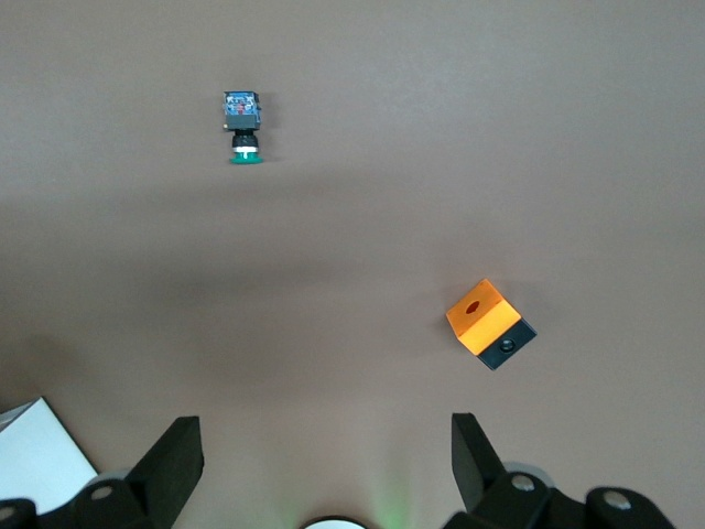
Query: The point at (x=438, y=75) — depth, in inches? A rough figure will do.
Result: about 19 inches
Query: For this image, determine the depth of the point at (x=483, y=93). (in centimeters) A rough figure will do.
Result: about 49 centimeters
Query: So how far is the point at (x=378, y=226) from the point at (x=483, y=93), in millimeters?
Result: about 197 millimeters
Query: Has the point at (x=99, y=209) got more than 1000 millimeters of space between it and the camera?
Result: no
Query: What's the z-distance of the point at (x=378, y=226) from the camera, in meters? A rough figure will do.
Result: about 0.54 meters
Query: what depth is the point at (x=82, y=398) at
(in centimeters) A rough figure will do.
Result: about 61 centimeters
